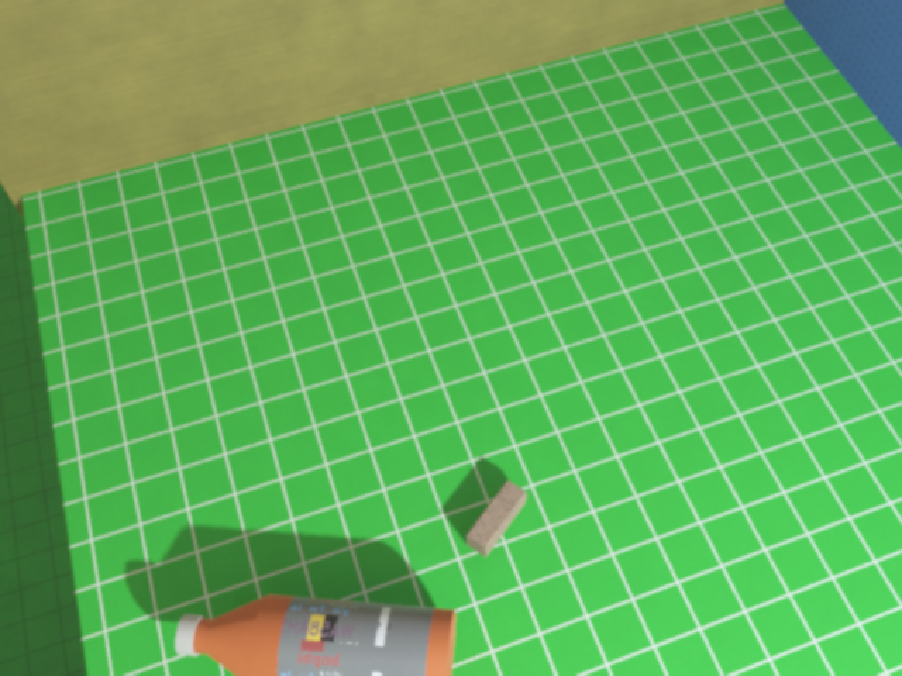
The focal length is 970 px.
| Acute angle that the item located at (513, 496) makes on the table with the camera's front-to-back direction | 39 degrees |
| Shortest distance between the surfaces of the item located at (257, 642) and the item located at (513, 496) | 0.062 metres |
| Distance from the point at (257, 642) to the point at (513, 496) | 0.238 metres |
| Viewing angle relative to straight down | 33 degrees |
